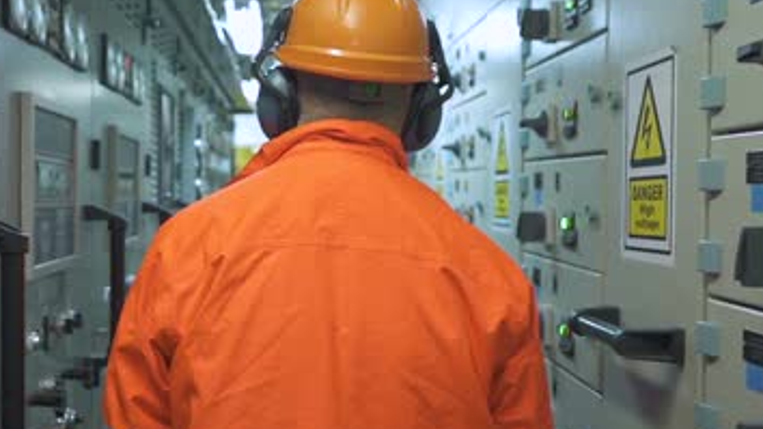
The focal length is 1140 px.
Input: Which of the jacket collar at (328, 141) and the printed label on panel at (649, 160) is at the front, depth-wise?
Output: the jacket collar
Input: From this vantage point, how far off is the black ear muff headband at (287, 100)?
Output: ~1.4 m
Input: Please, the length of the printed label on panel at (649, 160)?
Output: ~0.3 m
